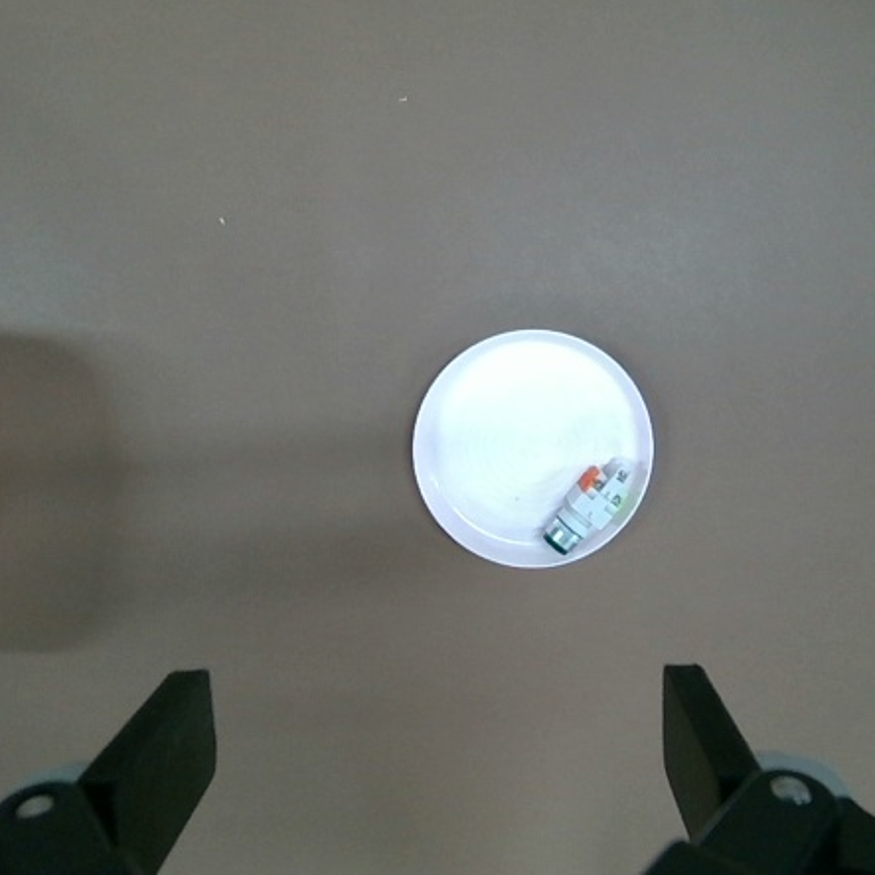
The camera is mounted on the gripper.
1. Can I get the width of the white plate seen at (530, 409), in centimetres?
I'd say 18.5 centimetres.
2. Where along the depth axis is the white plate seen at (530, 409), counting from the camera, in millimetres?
About 599 millimetres from the camera.
